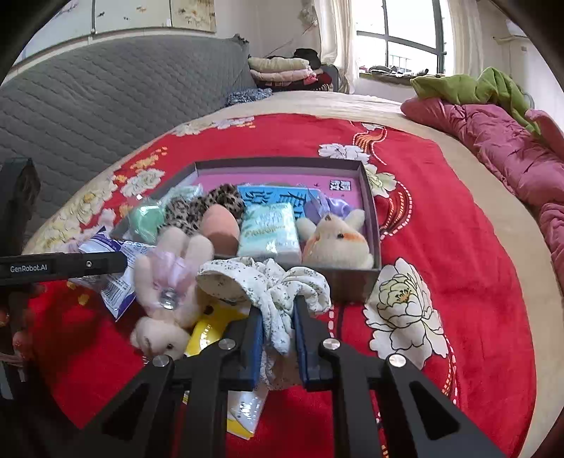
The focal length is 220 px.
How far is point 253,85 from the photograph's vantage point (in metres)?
1.46

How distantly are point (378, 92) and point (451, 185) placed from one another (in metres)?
2.60

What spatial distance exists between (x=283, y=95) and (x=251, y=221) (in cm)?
146.3

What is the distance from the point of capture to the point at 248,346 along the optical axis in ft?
0.26

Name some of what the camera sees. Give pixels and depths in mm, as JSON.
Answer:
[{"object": "red floral bed", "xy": [458, 246], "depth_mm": 196}]

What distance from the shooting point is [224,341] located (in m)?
0.08

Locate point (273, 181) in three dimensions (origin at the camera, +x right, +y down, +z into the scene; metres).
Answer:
(-0.010, -0.102, 0.329)

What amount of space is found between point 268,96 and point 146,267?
60.99 inches

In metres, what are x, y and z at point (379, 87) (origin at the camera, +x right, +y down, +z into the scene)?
(1.227, -1.959, 1.914)

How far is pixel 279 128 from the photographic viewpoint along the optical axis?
0.51 m

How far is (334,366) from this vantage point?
68mm

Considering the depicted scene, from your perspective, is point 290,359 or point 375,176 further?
point 375,176

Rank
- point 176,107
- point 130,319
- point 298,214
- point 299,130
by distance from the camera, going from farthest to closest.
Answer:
point 176,107, point 299,130, point 298,214, point 130,319

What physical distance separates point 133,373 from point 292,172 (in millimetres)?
346

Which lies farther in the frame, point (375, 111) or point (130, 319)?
point (375, 111)

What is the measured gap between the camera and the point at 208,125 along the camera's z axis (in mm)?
623

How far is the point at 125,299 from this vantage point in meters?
0.14

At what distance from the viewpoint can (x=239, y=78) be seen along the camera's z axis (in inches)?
47.81
